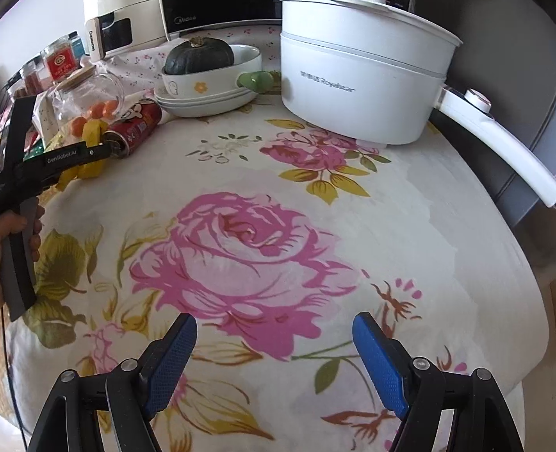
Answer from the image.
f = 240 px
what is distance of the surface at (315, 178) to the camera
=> Looks like 23.3 cm.
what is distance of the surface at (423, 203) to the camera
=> Looks like 22.1 cm.
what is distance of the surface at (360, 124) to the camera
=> Looks like 24.5 cm.
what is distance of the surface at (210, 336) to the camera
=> Looks like 14.3 cm.
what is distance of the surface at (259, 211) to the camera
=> Looks like 20.6 cm.
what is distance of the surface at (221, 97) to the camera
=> Looks like 27.6 cm.
